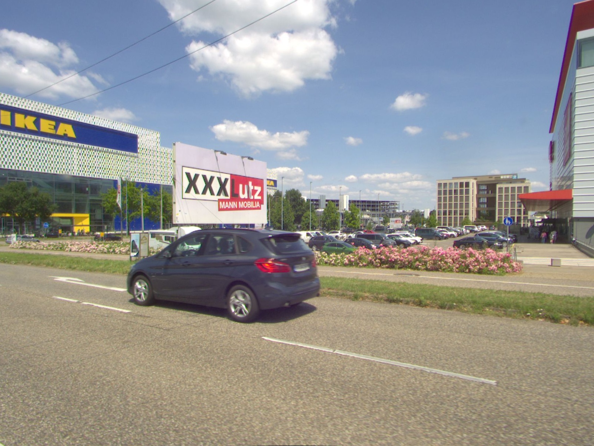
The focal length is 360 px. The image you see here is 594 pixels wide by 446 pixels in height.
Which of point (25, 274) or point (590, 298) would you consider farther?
point (25, 274)

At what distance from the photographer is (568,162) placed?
52.7m

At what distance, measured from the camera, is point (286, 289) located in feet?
18.7

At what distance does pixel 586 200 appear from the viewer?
44068 mm

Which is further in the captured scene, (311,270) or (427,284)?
(427,284)

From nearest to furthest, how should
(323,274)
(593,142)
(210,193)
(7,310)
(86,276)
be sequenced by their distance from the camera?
(323,274)
(7,310)
(86,276)
(210,193)
(593,142)

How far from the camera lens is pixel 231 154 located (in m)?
23.1

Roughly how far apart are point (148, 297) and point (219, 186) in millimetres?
15443

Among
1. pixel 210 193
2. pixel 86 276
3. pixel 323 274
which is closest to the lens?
pixel 323 274

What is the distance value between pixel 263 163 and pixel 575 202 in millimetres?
40574

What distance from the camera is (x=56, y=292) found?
355 inches

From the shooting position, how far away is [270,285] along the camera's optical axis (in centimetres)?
576

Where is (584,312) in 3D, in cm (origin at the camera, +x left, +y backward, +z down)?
(-489, -626, 146)

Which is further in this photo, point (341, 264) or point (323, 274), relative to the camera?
point (341, 264)

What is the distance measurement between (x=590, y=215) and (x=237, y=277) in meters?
52.1

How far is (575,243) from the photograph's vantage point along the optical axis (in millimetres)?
41876

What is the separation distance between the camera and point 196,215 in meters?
20.7

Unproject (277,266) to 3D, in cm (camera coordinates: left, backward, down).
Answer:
(31, -591, 68)

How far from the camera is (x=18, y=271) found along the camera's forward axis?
520 inches

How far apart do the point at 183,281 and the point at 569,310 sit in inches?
270

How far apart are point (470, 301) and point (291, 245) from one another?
3896 mm

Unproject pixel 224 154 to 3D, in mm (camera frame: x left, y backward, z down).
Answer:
(4242, -21275, -3873)

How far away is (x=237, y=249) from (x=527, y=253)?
3733 centimetres
